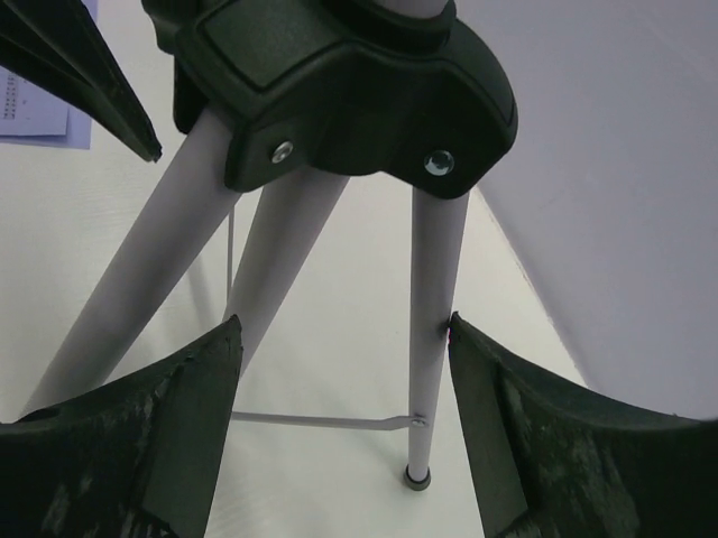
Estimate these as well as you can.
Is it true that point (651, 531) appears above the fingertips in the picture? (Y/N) N
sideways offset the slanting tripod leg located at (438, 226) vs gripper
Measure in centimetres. Right 2.9 centimetres
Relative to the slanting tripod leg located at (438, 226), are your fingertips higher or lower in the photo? Lower
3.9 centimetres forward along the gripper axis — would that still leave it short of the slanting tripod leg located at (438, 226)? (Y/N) N
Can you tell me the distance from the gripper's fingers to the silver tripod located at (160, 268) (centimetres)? Around 6.2 centimetres
